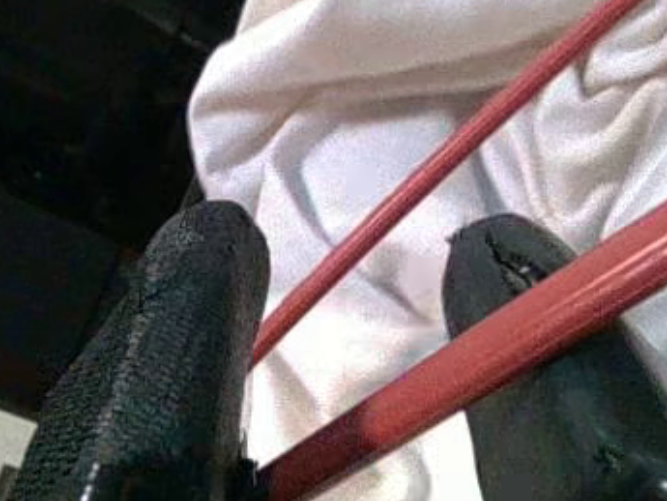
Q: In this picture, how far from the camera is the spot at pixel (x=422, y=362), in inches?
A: That's 3.0 in.
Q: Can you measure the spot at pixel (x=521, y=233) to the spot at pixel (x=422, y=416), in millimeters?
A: Estimated: 30 mm.
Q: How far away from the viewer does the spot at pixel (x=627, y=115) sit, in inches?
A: Looks like 5.8 in.
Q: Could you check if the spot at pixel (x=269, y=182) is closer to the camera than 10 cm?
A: No.
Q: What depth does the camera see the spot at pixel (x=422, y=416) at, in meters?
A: Looks like 0.075 m.
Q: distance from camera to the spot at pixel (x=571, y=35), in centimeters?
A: It's about 13.9 cm away.
